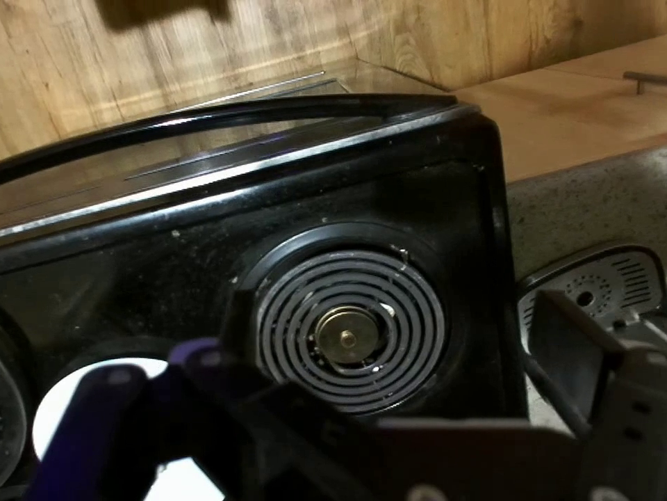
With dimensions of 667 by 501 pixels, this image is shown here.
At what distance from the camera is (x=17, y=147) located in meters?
1.294

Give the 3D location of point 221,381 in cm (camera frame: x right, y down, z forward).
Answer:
(-2.4, 2.8, 10.6)

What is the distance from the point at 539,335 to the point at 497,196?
333 mm

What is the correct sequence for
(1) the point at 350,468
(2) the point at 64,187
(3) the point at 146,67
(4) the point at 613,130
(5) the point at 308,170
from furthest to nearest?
1. (3) the point at 146,67
2. (4) the point at 613,130
3. (2) the point at 64,187
4. (5) the point at 308,170
5. (1) the point at 350,468

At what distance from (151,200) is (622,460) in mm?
430

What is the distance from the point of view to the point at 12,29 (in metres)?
1.174

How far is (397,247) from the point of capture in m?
0.478

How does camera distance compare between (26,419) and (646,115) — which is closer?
(26,419)

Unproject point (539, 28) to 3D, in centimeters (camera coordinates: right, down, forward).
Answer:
(51.5, -56.0, 132.9)

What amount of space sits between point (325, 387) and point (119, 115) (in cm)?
106.0

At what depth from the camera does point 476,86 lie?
49.02 inches

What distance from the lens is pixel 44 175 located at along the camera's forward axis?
499 mm

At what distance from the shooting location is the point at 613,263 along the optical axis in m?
0.563

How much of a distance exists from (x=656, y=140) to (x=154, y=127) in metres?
0.516

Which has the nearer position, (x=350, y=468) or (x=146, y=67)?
(x=350, y=468)

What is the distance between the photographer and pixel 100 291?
47.0 cm

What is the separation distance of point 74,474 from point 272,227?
38.6 cm

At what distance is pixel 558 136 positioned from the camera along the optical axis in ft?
2.478

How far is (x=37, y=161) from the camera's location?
18.98 inches

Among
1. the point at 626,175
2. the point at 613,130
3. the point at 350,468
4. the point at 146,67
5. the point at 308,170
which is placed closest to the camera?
the point at 350,468

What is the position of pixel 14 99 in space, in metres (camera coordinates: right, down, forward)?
(-0.813, -0.384, 1.242)

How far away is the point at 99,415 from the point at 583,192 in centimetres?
55.4

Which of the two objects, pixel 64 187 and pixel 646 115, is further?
pixel 646 115
